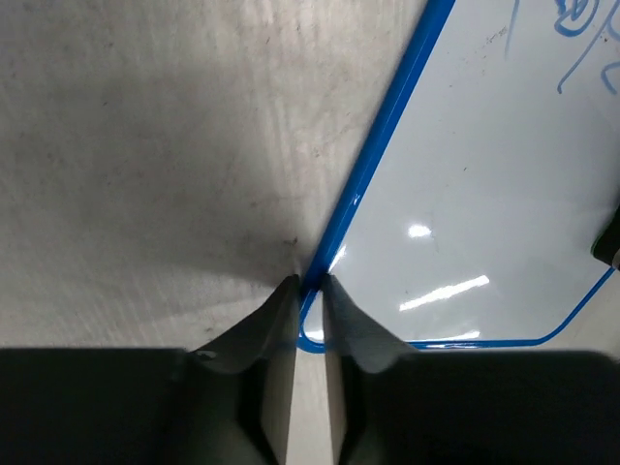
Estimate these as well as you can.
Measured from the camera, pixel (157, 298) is 13.4 cm away.
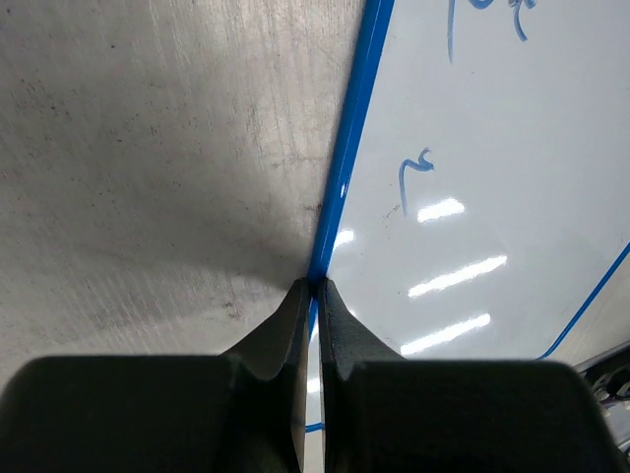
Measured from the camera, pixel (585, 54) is 12.3 cm away.
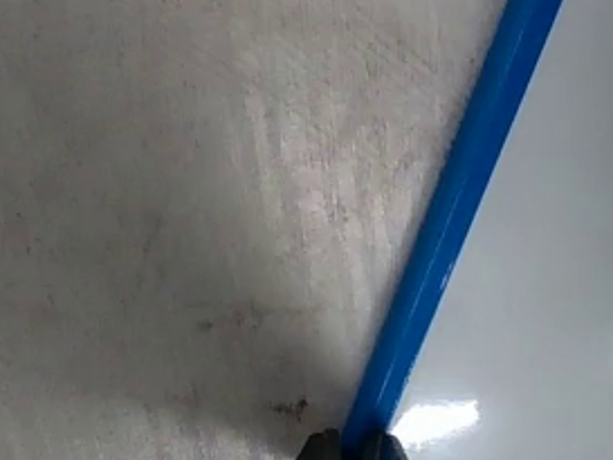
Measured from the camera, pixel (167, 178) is 12.1 cm away.
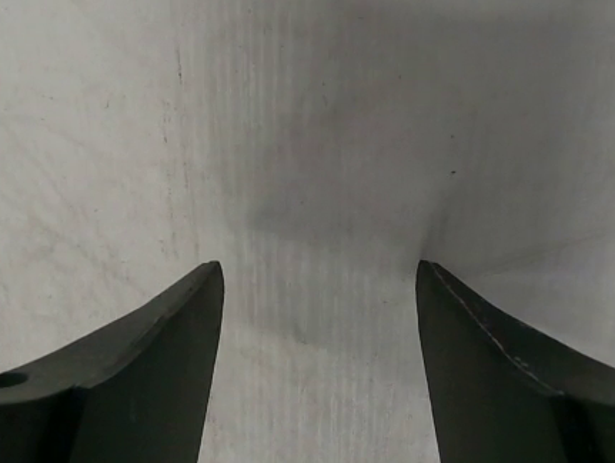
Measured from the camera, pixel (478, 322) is 10.1 cm away.
